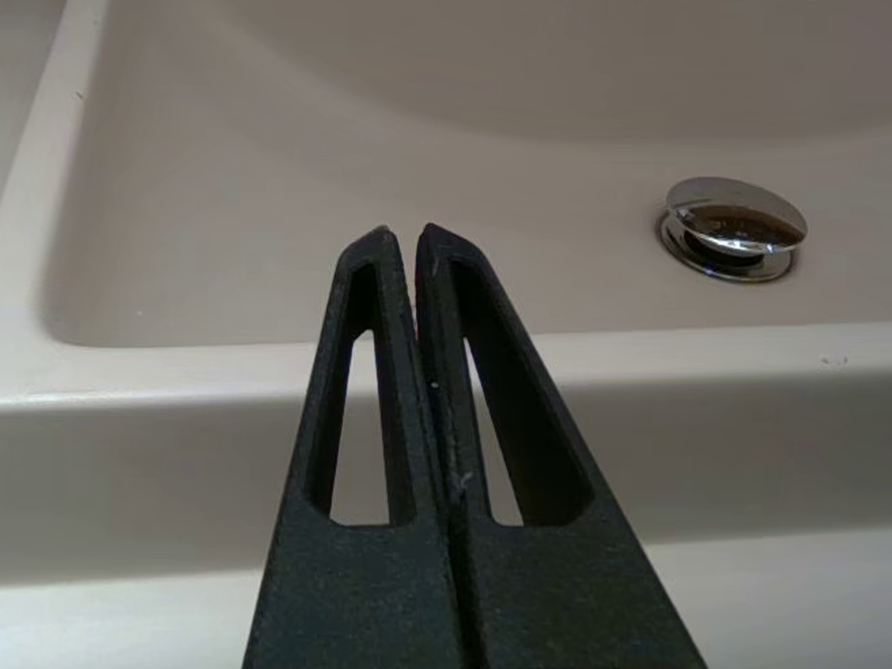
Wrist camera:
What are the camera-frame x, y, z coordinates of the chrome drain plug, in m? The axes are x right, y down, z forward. (0.192, -0.037, 0.417)
